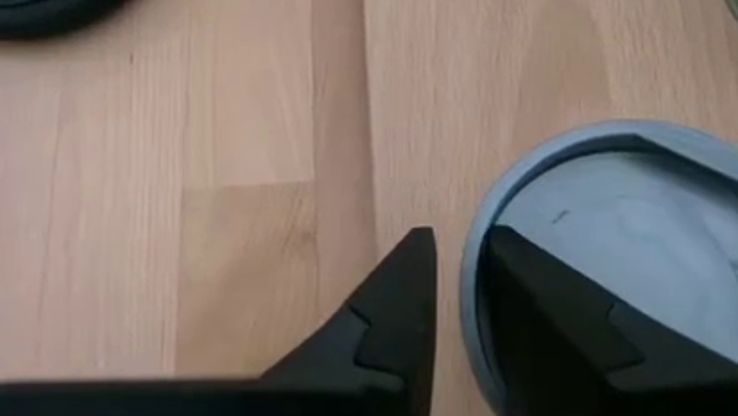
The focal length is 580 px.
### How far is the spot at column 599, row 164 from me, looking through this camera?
Somewhere near 113 mm.

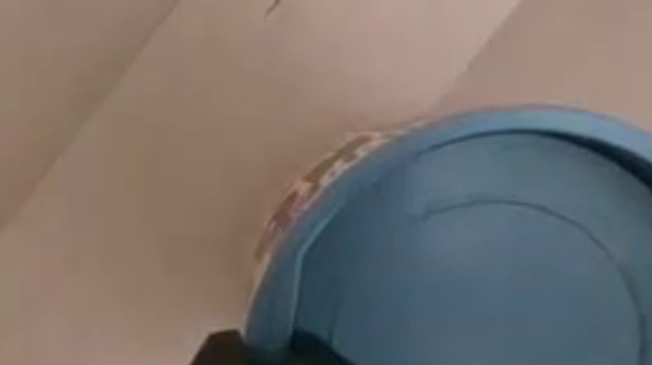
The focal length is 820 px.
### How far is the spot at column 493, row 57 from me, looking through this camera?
Somewhere near 157 mm.

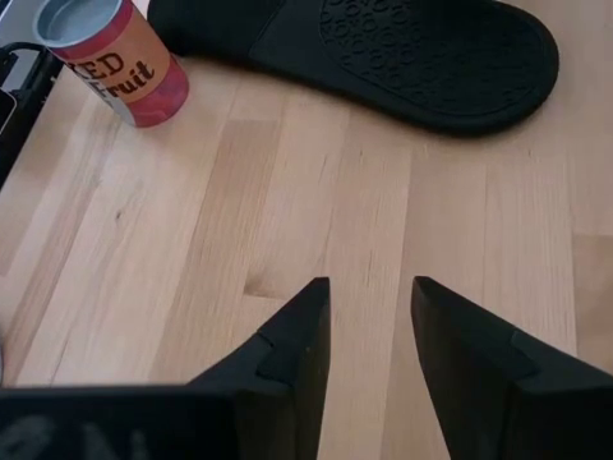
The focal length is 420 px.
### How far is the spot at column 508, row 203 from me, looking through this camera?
Somewhere near 237 mm.

